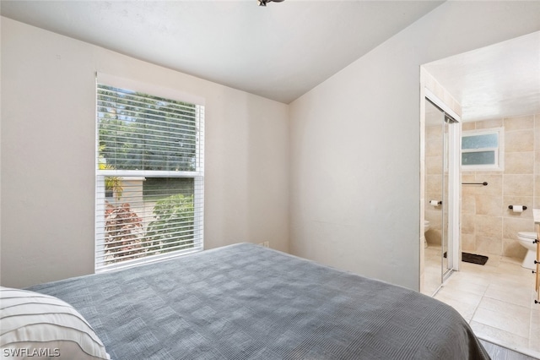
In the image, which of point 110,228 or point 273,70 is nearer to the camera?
point 110,228

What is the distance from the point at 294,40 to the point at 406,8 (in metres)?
0.95

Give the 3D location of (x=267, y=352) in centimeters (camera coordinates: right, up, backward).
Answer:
(-1, -57, -83)

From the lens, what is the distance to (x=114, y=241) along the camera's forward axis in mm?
2068

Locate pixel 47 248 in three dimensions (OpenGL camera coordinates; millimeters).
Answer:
(-1574, -481, -1756)

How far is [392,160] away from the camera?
2.44 m

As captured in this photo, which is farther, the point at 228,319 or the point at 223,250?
the point at 223,250

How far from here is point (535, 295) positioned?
260 centimetres

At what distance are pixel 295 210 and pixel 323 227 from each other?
1.67 feet

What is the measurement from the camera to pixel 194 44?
6.77 feet

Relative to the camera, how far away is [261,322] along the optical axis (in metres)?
1.00

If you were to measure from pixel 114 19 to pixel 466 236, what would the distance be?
543cm

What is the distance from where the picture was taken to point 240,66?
2480 millimetres

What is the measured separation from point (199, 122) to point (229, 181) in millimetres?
717

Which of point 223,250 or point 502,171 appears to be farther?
point 502,171

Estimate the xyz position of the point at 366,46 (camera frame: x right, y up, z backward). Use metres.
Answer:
(0.97, 1.34, -2.49)

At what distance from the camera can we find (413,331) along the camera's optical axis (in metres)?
0.94

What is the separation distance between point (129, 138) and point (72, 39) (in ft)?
2.59

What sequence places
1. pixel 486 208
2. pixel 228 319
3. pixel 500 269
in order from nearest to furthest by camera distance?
pixel 228 319 → pixel 500 269 → pixel 486 208

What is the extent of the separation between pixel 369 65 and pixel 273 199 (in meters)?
1.91

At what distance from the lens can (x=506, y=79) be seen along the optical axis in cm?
254

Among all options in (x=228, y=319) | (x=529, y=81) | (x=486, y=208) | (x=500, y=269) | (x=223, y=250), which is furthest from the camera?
(x=486, y=208)

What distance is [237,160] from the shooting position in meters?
2.91
